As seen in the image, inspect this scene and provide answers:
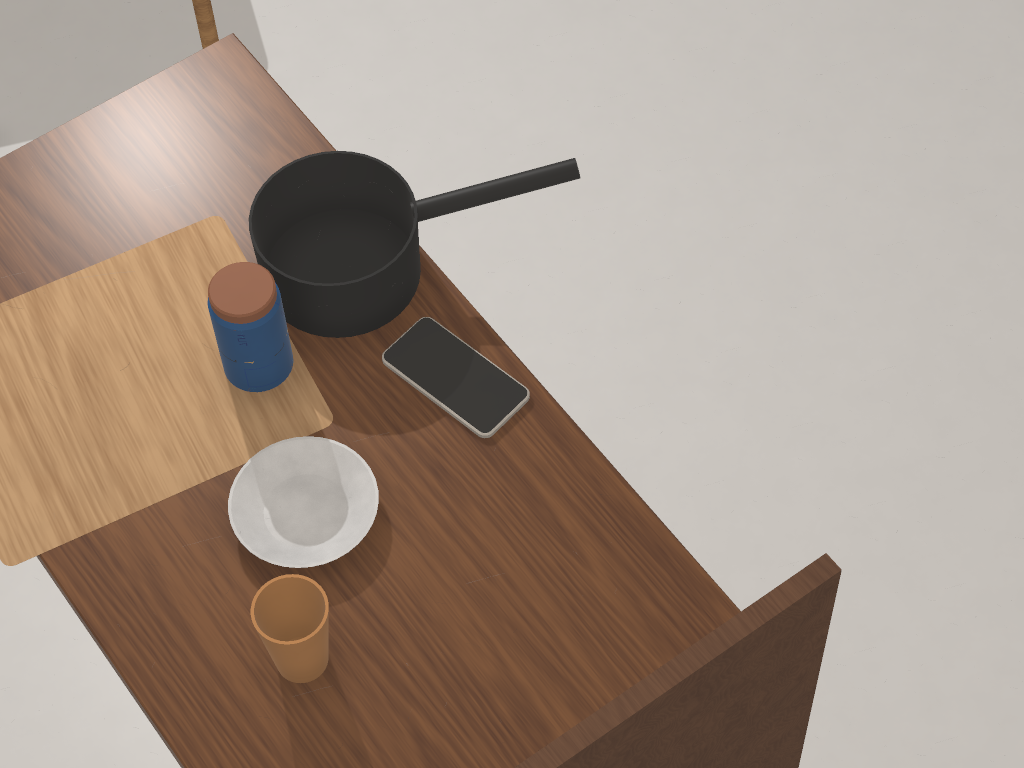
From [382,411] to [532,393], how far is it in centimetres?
15.1

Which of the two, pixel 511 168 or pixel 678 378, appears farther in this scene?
pixel 511 168

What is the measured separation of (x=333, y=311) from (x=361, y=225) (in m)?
0.15

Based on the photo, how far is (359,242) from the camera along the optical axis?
2264mm

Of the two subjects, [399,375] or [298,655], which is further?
[399,375]

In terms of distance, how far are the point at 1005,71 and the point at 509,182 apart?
157.5 cm

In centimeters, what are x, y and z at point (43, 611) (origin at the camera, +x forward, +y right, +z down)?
(300.7, -65.2, 31.7)

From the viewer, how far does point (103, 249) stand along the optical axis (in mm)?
2273

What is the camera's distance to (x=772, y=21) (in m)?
3.56

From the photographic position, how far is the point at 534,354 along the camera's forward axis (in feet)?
10.55

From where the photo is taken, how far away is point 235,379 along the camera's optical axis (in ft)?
7.07

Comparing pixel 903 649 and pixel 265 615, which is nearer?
pixel 265 615

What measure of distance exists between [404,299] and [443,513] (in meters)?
0.25

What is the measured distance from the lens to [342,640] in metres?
2.02

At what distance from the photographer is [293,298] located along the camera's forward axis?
85.06 inches

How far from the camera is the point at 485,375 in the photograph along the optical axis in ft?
7.11

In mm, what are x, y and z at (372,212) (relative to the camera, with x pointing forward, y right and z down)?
(2284, -148, -181)
